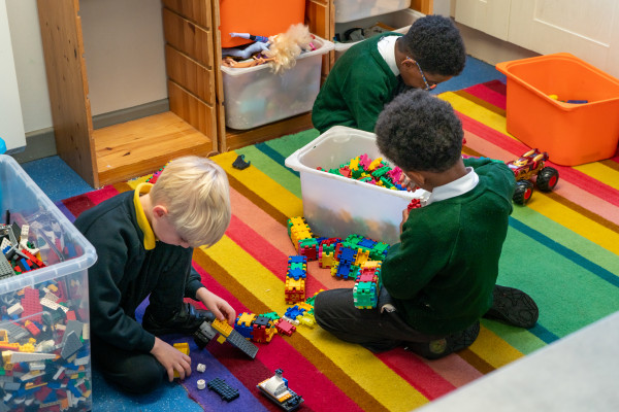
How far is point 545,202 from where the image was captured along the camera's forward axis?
2.40 metres

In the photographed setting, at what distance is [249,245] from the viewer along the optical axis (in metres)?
2.19

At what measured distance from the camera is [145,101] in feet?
9.16

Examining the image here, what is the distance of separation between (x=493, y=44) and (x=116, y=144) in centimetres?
177

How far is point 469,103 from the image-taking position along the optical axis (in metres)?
3.02

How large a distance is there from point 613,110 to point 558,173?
292 millimetres

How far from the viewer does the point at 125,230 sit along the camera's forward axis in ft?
4.93

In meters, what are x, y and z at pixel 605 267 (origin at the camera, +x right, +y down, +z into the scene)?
(0.86, 0.18, 2.10)

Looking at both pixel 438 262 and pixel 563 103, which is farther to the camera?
pixel 563 103

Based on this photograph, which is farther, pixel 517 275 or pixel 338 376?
pixel 517 275

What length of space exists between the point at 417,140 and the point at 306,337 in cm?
66

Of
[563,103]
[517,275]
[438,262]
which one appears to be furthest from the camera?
[563,103]

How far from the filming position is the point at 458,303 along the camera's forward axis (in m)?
1.61

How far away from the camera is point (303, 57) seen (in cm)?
261

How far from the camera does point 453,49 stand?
2.04m

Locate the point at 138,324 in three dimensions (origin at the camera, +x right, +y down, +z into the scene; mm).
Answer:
(-373, 260, 1584)

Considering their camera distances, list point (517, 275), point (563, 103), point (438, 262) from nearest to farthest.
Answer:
point (438, 262) < point (517, 275) < point (563, 103)

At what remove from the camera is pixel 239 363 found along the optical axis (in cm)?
177

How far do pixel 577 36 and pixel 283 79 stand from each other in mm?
1176

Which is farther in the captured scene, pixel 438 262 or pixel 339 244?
pixel 339 244

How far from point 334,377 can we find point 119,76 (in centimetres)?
150

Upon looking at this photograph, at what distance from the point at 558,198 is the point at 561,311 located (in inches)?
23.6

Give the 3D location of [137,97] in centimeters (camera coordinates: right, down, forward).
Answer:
(-65, -41, 276)
